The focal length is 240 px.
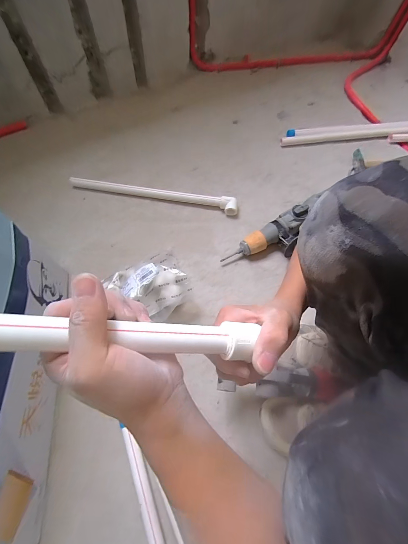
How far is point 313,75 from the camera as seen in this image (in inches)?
42.00

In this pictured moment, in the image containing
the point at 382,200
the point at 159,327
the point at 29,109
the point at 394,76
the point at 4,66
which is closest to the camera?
the point at 382,200

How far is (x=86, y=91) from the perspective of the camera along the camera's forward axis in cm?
85.8

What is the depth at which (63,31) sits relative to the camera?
729mm

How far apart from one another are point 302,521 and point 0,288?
0.467 meters

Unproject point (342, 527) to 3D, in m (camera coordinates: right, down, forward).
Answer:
(0.063, 0.116, 0.110)

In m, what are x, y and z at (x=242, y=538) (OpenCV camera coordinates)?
(0.029, 0.204, 0.184)

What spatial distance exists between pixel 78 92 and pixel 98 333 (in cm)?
102.4

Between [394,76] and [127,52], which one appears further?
[394,76]

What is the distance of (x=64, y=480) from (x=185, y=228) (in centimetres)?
60.9

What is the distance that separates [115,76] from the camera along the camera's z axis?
2.897 feet

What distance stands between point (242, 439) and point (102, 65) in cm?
121.5

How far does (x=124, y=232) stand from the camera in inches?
26.89

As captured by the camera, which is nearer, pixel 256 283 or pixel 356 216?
pixel 356 216

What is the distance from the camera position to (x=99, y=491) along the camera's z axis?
44.5 centimetres

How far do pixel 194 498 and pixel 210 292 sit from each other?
1.477 feet

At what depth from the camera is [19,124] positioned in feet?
2.753

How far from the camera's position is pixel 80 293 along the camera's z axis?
0.560ft

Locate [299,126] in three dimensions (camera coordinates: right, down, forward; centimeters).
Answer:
(36.3, -55.6, 91.6)

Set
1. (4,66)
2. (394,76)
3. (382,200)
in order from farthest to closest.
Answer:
1. (394,76)
2. (4,66)
3. (382,200)

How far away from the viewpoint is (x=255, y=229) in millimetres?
719

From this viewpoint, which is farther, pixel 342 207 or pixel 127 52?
pixel 127 52

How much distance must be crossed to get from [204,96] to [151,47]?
0.290m
